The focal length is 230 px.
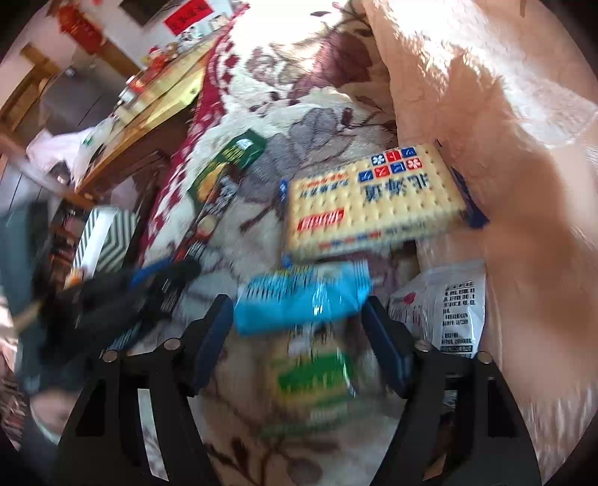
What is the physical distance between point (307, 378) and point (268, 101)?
30.6 centimetres

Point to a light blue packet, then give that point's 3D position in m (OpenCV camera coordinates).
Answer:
(303, 299), at (0.003, 0.027, 0.111)

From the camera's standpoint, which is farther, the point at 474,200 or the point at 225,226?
the point at 225,226

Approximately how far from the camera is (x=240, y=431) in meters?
0.119

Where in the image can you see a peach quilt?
(486, 112)

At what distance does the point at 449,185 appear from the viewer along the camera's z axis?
100 millimetres

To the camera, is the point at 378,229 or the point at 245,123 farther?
the point at 245,123

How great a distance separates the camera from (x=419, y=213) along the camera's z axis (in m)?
0.103

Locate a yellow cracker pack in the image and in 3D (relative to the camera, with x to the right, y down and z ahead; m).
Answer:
(374,202), at (0.042, -0.023, 0.119)

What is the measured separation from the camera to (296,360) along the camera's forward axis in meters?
0.106

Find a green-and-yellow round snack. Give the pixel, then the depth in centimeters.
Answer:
[314, 378], 9.9 centimeters

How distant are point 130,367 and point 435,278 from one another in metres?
0.138

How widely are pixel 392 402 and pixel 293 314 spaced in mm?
70

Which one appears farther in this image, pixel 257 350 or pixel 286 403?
pixel 257 350

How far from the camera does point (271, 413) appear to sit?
110 millimetres

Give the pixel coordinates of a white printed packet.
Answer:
(449, 310)

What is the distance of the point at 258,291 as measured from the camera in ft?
0.392

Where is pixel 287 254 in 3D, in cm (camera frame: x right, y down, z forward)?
(-0.6, 0.6, 13.8)

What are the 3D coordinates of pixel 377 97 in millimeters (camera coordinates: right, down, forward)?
(87, -158, 199)

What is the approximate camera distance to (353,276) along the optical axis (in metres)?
0.113

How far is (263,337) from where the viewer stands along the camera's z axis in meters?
0.138
